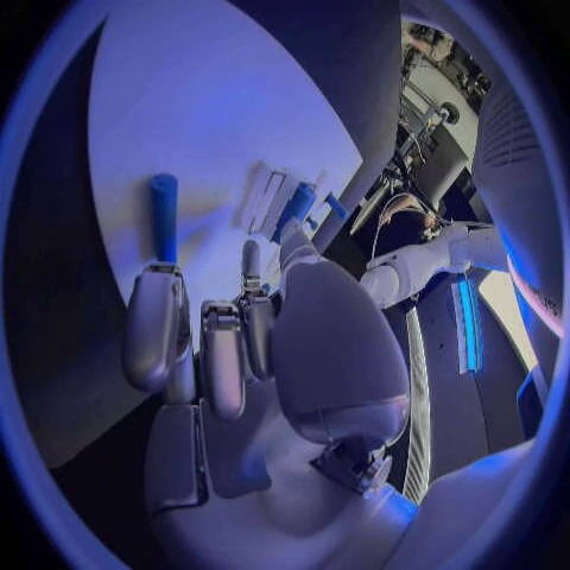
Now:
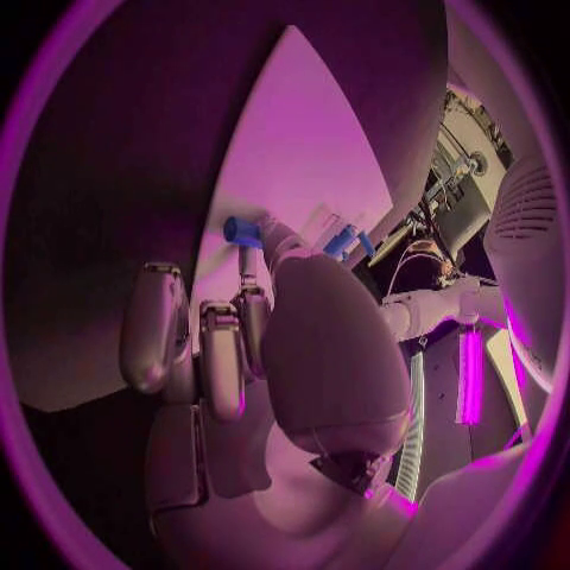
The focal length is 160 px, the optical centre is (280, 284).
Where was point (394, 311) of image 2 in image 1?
[381, 275]
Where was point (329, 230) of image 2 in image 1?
[281, 193]
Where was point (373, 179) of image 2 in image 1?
[327, 123]
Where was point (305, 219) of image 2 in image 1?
[242, 187]
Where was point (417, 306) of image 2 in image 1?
[404, 265]
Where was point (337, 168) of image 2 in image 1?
[265, 109]
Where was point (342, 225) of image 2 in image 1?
[294, 183]
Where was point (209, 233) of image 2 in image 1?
[116, 240]
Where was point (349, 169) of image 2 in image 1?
[285, 109]
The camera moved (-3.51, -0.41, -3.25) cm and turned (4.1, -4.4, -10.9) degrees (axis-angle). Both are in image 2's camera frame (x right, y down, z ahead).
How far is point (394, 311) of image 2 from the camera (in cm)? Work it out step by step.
In image 1: (381, 275)
Lens distortion: too large to triangulate
Depth ≈ 36.2 cm
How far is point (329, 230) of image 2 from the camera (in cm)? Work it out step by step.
In image 1: (281, 193)
Lens distortion: too large to triangulate
Depth ≈ 17.5 cm
